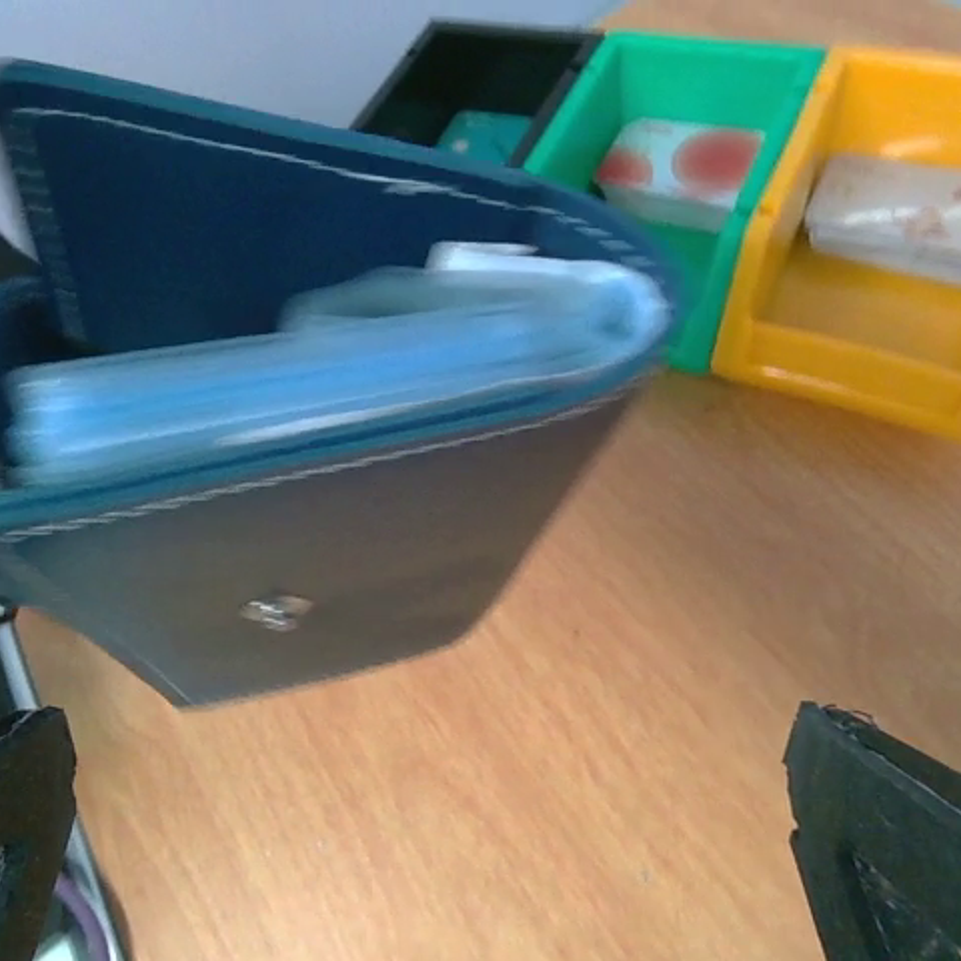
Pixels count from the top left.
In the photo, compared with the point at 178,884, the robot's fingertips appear higher.
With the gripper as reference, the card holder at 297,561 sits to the left.
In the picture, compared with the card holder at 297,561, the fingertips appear lower.
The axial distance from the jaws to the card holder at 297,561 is 1.3 cm.
